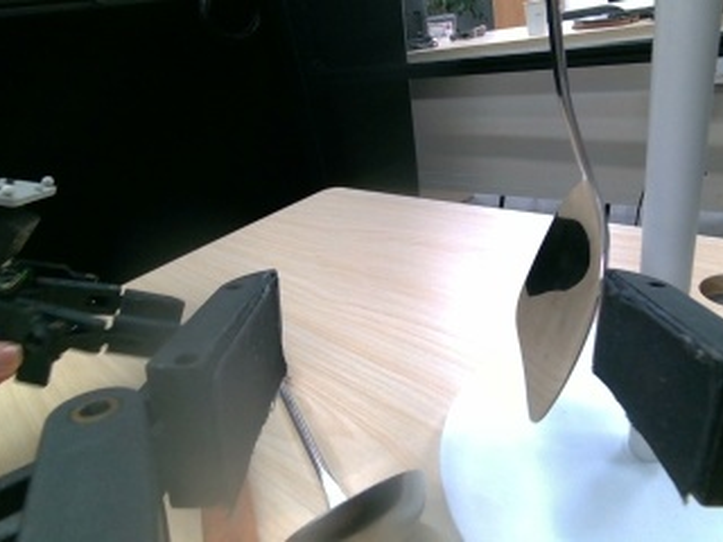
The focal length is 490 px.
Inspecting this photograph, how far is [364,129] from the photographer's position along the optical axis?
4.735 ft

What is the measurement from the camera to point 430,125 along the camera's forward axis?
1.71 meters

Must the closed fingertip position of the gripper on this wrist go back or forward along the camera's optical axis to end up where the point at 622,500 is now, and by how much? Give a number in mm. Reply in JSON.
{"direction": "forward", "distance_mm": 97}

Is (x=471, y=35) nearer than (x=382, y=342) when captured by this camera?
No

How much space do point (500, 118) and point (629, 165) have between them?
1.360ft

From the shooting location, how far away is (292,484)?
0.890 ft

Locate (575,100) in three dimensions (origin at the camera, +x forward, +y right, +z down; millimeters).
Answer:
(1345, 605, -483)

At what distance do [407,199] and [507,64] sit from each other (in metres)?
0.62

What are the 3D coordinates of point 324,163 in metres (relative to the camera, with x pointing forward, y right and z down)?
(1.607, -0.118, -0.349)

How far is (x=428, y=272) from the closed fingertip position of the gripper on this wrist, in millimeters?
344

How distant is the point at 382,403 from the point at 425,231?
10.43 inches

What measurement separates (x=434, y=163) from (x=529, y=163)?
14.48 inches

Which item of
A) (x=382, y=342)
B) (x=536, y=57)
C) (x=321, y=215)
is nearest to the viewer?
(x=382, y=342)

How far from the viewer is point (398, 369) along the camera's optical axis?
0.34 meters

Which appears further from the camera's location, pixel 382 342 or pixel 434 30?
pixel 434 30

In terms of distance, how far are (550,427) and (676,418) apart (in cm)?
19.4

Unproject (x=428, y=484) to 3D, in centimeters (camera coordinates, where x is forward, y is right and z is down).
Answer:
(25.2, 3.5, 11.1)

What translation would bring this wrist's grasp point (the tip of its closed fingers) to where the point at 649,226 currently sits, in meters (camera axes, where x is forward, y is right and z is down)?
(0.065, 0.091, -0.025)

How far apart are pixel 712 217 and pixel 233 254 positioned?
1288 mm

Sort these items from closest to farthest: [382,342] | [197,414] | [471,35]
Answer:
[197,414], [382,342], [471,35]

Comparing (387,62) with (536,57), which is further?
(387,62)

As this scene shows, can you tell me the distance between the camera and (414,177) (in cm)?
146.9

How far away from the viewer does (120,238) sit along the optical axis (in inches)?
51.86

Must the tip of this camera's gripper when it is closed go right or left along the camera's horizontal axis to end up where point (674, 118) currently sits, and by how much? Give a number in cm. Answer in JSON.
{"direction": "right", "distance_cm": 8.6}

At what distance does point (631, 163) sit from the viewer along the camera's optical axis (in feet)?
4.31

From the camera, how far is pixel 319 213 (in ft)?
2.15

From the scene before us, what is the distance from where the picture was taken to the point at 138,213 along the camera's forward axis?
1.34m
